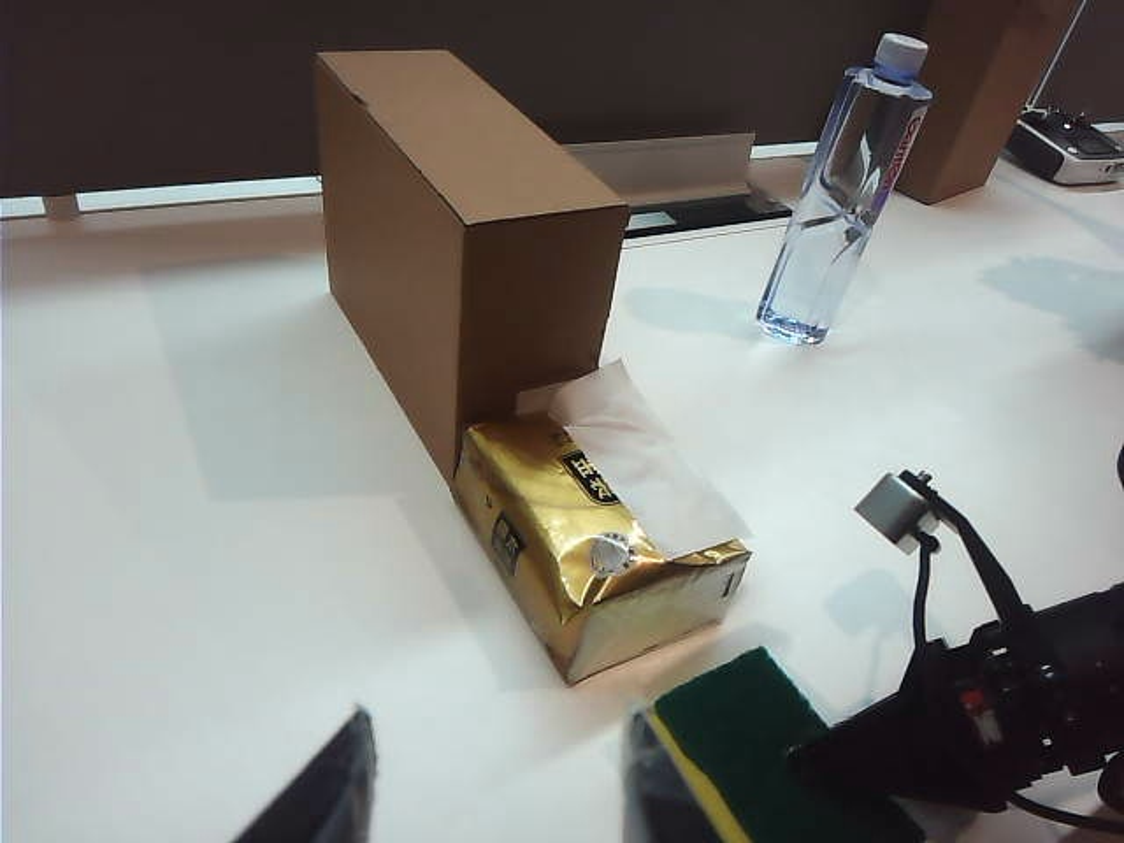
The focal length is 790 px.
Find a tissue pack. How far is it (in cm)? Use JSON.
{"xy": [594, 589], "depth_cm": 35.9}
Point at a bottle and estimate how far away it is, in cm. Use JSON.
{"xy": [880, 106], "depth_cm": 54.8}
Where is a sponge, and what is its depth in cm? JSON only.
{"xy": [727, 727], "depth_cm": 36.6}
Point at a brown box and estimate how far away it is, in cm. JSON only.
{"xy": [475, 237], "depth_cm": 36.5}
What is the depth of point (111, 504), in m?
0.419
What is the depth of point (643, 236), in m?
0.780
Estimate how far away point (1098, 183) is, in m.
1.151
